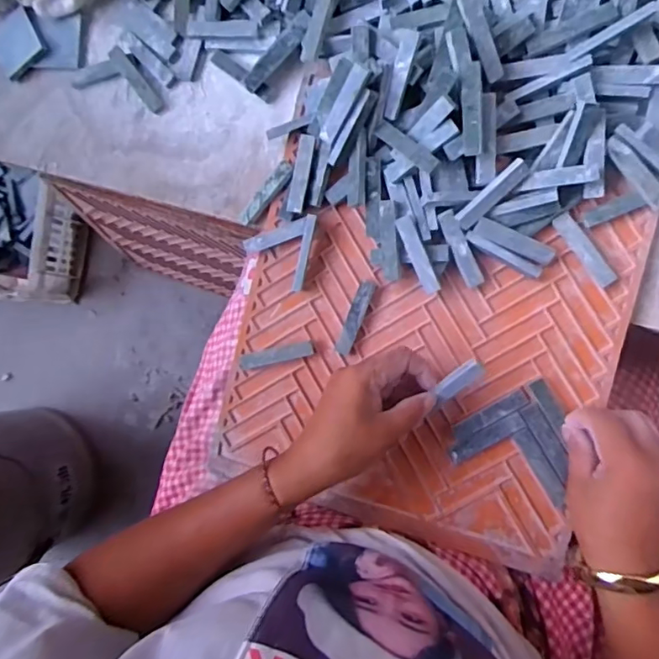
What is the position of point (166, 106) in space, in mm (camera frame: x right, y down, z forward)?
(-141, -192, 474)

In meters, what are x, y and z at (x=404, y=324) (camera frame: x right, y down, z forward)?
(0.062, -0.004, 0.454)

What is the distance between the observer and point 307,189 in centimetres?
45.2

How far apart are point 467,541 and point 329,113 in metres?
0.36

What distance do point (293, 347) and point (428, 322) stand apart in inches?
4.48

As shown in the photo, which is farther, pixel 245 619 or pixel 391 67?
pixel 391 67

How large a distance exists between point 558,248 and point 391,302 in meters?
0.14

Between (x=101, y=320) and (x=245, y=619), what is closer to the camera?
(x=245, y=619)

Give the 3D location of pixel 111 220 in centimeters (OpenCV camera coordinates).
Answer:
(-28.8, -14.4, 72.7)

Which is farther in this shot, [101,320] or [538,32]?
[101,320]

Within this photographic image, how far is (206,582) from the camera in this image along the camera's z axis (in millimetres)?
383

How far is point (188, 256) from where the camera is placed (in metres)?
0.78

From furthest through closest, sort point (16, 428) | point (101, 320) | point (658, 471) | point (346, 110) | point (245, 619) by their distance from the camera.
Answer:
1. point (101, 320)
2. point (16, 428)
3. point (346, 110)
4. point (658, 471)
5. point (245, 619)

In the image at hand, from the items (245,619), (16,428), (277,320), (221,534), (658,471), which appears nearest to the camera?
(245,619)

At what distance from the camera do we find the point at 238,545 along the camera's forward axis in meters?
0.39

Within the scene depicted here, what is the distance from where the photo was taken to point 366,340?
18.01 inches

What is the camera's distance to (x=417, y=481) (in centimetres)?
44.9

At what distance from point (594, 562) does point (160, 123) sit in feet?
1.56

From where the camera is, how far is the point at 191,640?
28.0 centimetres

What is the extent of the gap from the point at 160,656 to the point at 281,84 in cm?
41.8

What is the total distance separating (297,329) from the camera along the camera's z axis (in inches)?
18.36

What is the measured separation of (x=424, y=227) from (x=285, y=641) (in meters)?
0.30

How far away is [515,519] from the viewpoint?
0.43 m
